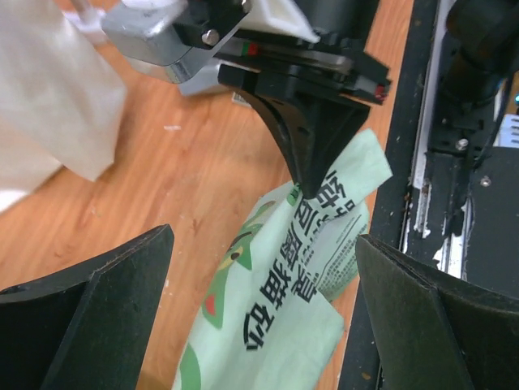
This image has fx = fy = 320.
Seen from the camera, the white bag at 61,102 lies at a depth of 32.1 cm.
